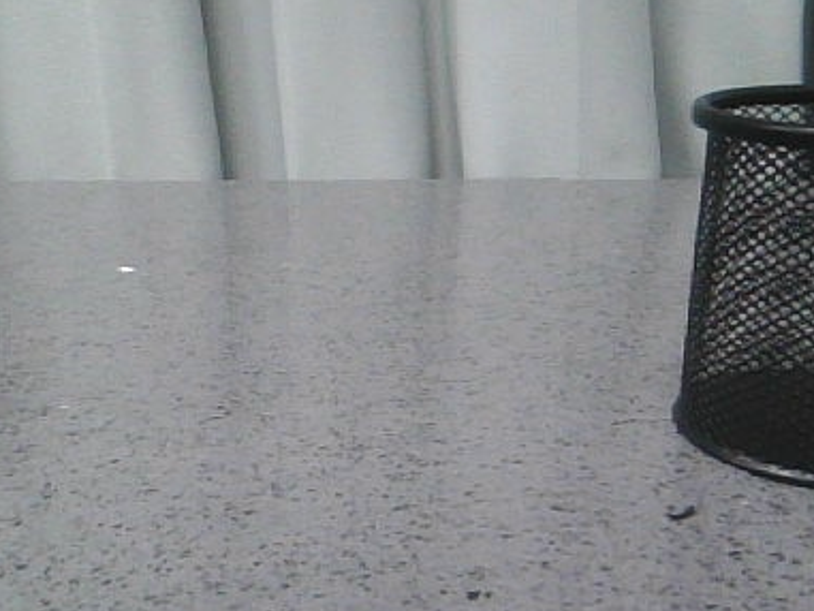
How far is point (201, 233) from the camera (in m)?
0.685
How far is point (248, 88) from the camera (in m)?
0.698
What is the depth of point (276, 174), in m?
0.711
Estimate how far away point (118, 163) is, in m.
0.671
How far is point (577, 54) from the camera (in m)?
0.638
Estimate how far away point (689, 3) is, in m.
0.682
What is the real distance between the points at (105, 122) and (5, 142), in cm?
7.1
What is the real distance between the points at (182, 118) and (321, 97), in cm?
8.8
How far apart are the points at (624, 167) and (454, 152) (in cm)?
12.3
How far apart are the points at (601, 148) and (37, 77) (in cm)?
37.1
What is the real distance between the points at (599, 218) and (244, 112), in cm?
24.7
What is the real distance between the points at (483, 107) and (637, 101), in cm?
9.5
